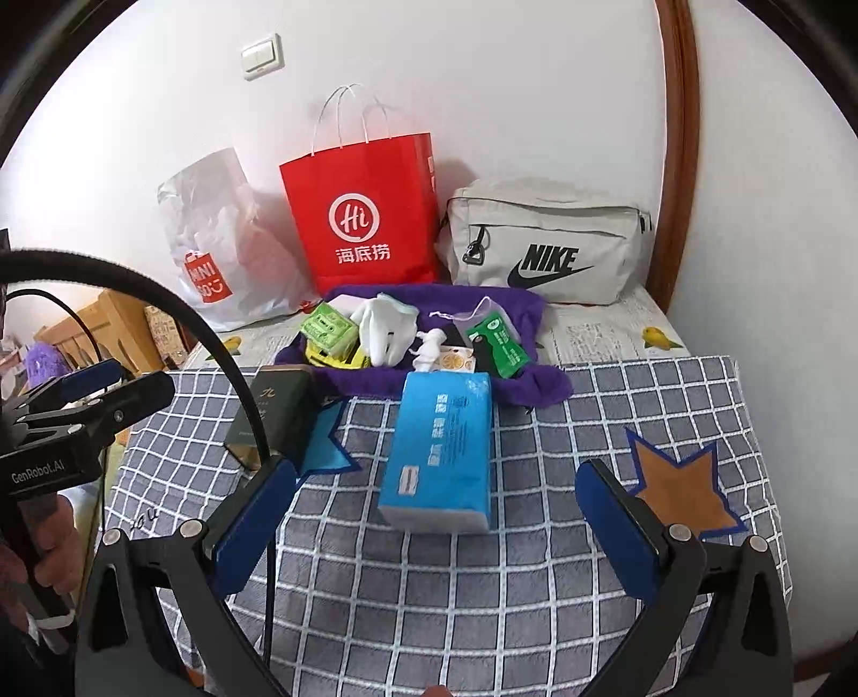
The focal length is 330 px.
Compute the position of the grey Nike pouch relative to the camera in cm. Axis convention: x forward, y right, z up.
(46.7, 20.2, 19.1)

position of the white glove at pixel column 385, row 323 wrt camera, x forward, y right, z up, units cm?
(42.1, -6.4, 5.4)

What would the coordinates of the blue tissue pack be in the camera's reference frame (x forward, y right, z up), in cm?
(26.1, 0.0, -8.9)

